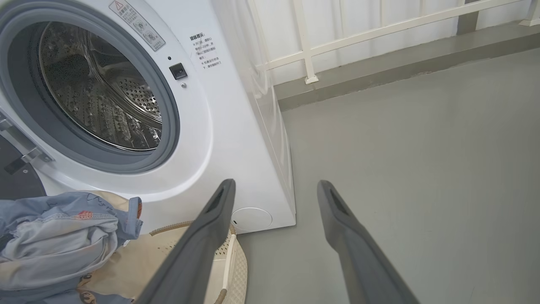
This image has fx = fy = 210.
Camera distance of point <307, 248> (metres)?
0.509 metres
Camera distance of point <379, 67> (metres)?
1.039 metres
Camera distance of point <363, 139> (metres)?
0.760 metres
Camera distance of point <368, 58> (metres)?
1.152 metres
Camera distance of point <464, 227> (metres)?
0.431 metres
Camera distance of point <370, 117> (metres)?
0.861 metres
